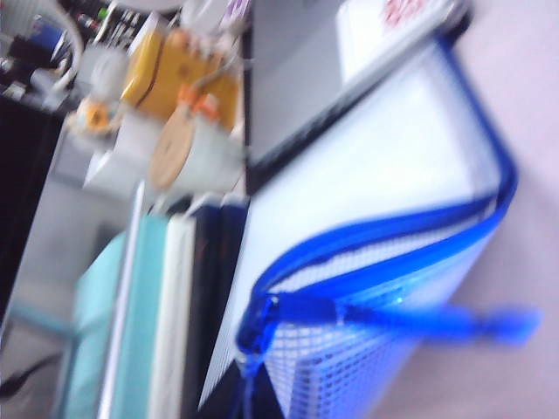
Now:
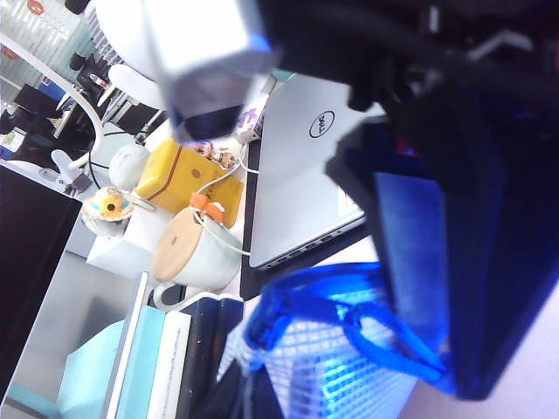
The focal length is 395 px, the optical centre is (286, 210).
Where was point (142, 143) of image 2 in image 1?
[127, 49]
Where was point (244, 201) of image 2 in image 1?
[242, 101]
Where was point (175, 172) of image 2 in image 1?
[160, 69]
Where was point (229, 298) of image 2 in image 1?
[234, 198]
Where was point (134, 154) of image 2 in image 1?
[117, 59]
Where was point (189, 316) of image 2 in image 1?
[193, 220]
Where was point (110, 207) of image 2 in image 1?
[95, 116]
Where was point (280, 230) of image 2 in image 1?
[282, 114]
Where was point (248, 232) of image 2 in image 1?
[249, 130]
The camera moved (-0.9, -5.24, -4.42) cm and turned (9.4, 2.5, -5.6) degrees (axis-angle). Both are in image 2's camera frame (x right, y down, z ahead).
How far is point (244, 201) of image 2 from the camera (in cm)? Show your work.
Match in image 1: (242, 101)
Lens distortion: small
Corrected for the turn = (242, 101) rotated by (-9.4, -2.5, 5.6) degrees = (234, 163)
Disparity in y = 163 - 201 = -38 px
Pixels from centre = 163 - 210 = -47 px
Depth = (focal length · move down - pixels from centre · move ahead) / disparity = (395 · (-5.24) - (-47) · (-4.42)) / (-38) = (-2069.8 - 207.74) / (-38) = -2277.54 / (-38) = 59.9 cm
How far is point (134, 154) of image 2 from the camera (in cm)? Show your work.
Match in image 1: (117, 59)
Lens distortion: small
Corrected for the turn = (117, 59) rotated by (-9.4, -2.5, 5.6) degrees = (117, 112)
Disparity in y = 112 - 154 = -42 px
Pixels from centre = 112 - 210 = -98 px
Depth = (focal length · move down - pixels from centre · move ahead) / disparity = (395 · (-5.24) - (-98) · (-4.42)) / (-42) = (-2069.8 - 433.16) / (-42) = -2502.96 / (-42) = 59.6 cm
